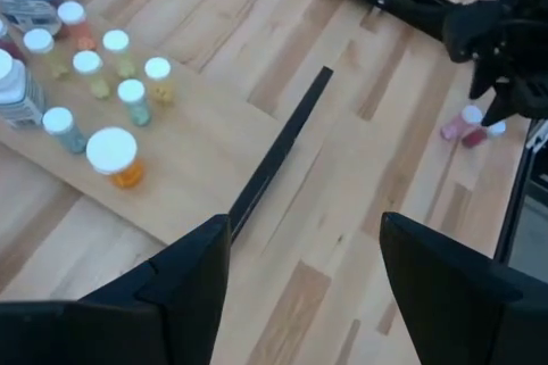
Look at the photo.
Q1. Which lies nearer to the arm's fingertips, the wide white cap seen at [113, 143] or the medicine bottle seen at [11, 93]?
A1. The wide white cap

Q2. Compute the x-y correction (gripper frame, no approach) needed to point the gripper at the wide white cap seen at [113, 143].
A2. Left: 6.4 inches and down: 1.7 inches

